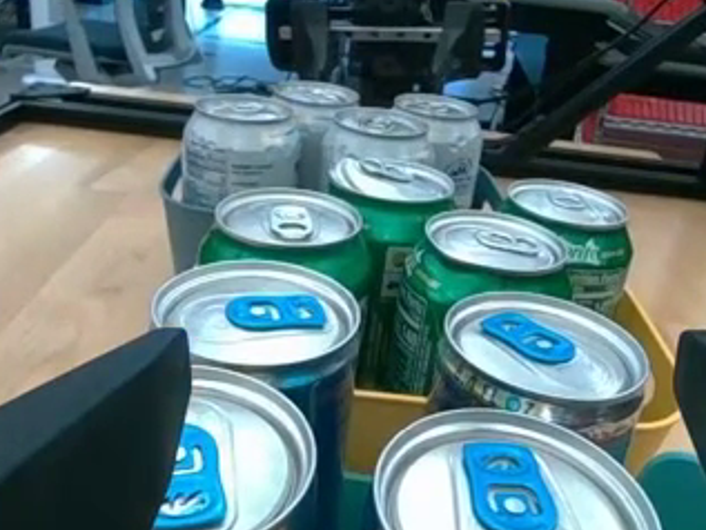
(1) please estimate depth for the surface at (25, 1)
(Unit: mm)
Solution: 3633mm.
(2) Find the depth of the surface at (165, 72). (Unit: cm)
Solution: 296.5cm.
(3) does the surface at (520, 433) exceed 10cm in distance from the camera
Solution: Yes.
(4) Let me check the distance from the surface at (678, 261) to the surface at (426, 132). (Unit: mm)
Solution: 316mm.
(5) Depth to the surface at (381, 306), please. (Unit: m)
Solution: 0.311m.
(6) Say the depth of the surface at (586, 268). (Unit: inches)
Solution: 12.1in.
